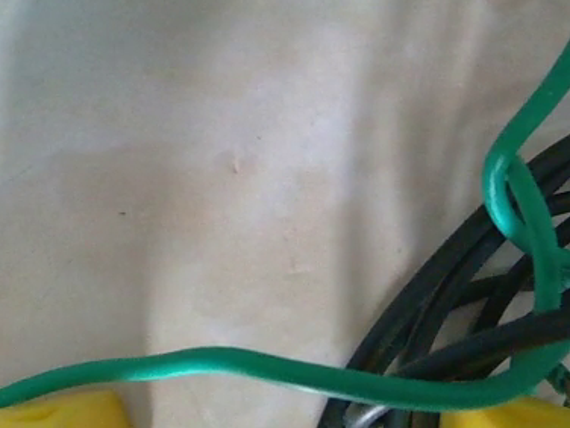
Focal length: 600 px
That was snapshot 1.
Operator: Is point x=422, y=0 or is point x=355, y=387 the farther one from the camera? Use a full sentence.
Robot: In terms of distance to the camera, between point x=422, y=0 and point x=355, y=387 the larger belongs to point x=422, y=0.
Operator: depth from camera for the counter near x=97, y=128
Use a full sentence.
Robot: The z-distance from the camera to the counter near x=97, y=128 is 0.093 m.
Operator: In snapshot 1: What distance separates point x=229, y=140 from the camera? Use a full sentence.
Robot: From where the picture was taken, point x=229, y=140 is about 0.097 m away.
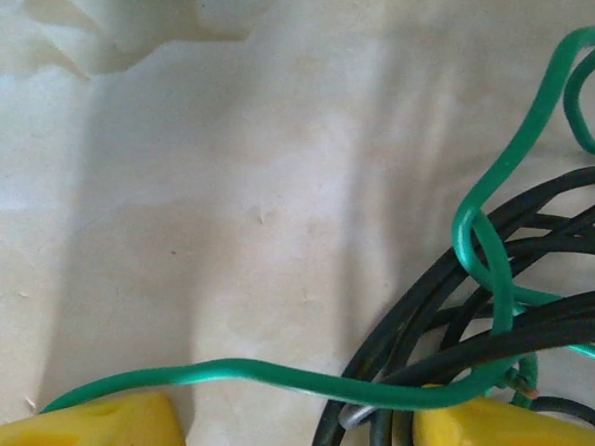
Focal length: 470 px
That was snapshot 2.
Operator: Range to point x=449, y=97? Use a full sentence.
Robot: Point x=449, y=97 lies at roughly 0.110 m from the camera.
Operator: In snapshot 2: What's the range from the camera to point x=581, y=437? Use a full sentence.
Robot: Relative to the camera, point x=581, y=437 sits at a depth of 0.070 m.
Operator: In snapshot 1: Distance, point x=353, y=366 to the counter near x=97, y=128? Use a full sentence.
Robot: The direct distance between point x=353, y=366 and the counter near x=97, y=128 works out to 0.055 m.
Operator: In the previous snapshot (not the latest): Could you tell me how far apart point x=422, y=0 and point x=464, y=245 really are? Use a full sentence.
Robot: Measured point to point, point x=422, y=0 and point x=464, y=245 are 0.043 m apart.
